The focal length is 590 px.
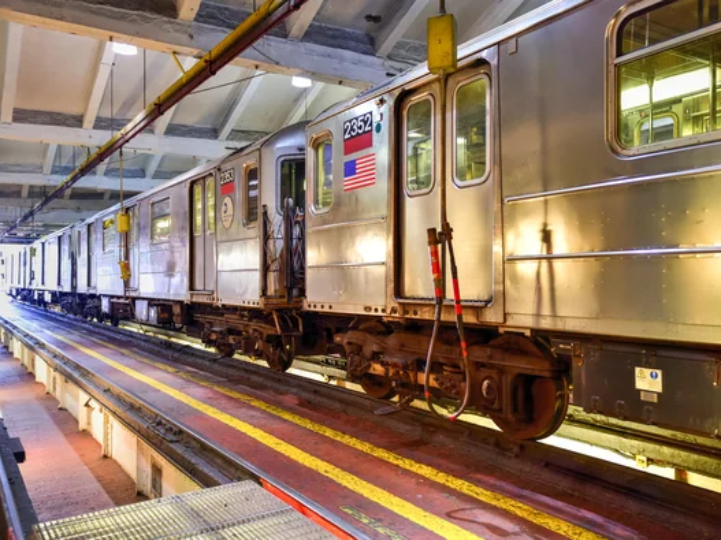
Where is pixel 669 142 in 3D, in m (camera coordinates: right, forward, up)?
(1.83, 3.49, 0.75)

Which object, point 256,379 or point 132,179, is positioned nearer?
point 256,379

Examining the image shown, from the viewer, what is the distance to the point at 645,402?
12.0ft

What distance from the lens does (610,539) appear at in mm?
3588

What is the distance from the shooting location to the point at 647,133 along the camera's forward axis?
3.68m

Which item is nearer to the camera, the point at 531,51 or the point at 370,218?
the point at 531,51

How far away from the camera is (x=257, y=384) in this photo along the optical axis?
8.80 metres

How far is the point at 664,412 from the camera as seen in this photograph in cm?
355

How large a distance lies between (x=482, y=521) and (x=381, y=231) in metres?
2.84

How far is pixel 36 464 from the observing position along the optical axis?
29.0 ft

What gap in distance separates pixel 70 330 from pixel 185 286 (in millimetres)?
10520

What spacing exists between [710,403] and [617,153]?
1.59 m

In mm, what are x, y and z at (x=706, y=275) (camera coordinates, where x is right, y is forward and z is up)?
(1927, 3283, -30)

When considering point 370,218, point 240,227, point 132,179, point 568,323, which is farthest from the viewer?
point 132,179

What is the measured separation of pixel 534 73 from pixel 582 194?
102 cm

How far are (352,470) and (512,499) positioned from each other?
4.53ft

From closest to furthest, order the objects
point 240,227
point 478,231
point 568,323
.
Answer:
point 568,323
point 478,231
point 240,227

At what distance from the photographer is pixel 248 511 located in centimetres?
310

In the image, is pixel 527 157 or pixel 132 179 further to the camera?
pixel 132 179

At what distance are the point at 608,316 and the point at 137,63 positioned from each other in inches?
500

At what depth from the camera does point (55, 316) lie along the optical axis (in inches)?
1027

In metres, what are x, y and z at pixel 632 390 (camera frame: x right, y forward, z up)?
(1.72, 3.73, -0.76)

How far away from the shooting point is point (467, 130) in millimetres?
5015
